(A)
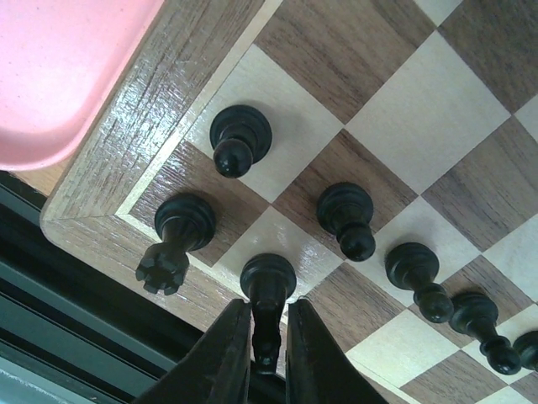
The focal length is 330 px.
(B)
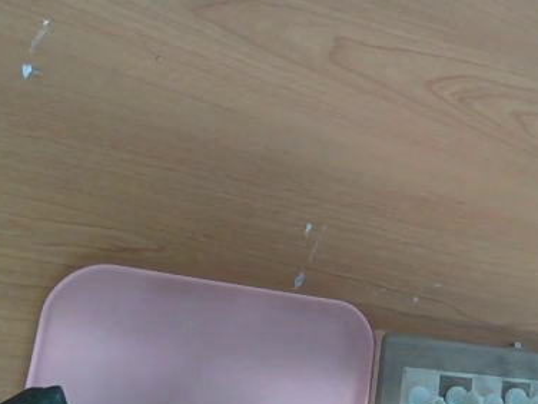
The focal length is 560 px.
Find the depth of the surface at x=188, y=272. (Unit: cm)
~37 cm
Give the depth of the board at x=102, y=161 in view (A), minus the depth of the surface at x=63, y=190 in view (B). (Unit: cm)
-26 cm
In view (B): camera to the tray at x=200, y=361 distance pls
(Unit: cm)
~36 cm
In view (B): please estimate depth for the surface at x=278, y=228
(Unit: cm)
~39 cm
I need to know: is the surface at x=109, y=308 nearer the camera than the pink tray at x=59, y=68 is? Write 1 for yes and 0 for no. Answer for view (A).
0
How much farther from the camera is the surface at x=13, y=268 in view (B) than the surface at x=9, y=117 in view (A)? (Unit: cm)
23 cm
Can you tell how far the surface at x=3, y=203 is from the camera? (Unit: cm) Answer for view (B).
~34 cm
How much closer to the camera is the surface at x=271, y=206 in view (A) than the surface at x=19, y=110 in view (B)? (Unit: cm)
25 cm
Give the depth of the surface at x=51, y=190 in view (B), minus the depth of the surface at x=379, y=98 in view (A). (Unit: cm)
26 cm
